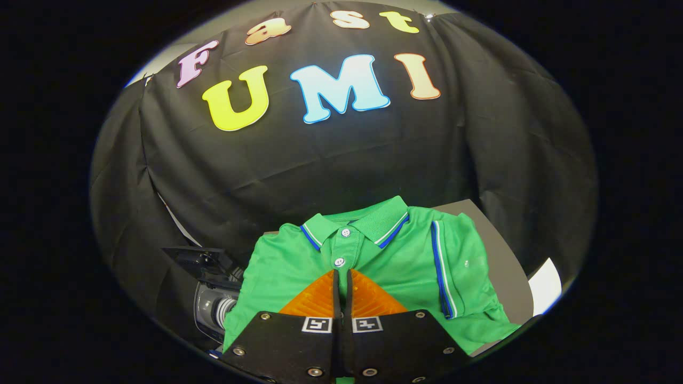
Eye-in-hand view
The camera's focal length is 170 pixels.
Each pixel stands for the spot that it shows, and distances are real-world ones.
Measured point to point, the spot at (x=330, y=182) and the spot at (x=229, y=96) are 66.4 centimeters apart.
Depth-wise, of the spot at (x=268, y=296) and the spot at (x=449, y=211), the nearer is the spot at (x=268, y=296).
Of the spot at (x=229, y=96) and the spot at (x=226, y=239), the one with the larger depth is the spot at (x=226, y=239).
Between the spot at (x=330, y=182) and the spot at (x=359, y=86), the greater distance from the camera belongs to the spot at (x=330, y=182).
